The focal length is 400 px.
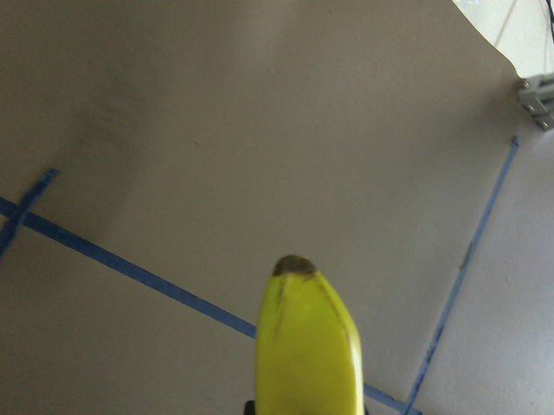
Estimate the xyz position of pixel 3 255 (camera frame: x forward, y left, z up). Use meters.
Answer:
(0.271, 0.185, -0.031)

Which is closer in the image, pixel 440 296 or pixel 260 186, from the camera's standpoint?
pixel 260 186

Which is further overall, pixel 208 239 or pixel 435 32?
pixel 435 32

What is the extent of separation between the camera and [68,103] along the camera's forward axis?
0.28m

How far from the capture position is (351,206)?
0.39 metres

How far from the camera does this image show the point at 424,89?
422 millimetres

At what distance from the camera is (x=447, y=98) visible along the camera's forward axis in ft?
1.43

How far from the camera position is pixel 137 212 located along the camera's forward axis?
1.004 feet

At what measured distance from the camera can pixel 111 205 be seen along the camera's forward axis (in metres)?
0.30

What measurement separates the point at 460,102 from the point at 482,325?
10.19 inches

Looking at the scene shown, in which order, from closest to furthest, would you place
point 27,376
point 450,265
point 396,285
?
point 27,376
point 396,285
point 450,265

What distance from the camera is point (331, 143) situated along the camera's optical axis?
37.7 cm

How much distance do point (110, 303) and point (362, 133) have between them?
0.878 feet

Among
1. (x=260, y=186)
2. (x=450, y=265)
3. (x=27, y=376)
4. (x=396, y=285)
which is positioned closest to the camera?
(x=27, y=376)

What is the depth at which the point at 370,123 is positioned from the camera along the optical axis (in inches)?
15.54

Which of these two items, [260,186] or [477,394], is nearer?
[260,186]

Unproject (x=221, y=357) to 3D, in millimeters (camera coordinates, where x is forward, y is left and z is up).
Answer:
(338, 47, -124)

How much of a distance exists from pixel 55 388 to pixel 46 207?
130 millimetres

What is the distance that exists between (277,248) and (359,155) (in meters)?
0.12

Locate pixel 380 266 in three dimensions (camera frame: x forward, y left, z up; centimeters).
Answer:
(40.5, -10.4, -5.7)

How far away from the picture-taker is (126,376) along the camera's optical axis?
30.7cm

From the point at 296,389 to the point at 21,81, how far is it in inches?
10.78

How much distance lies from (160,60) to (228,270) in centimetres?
17.5
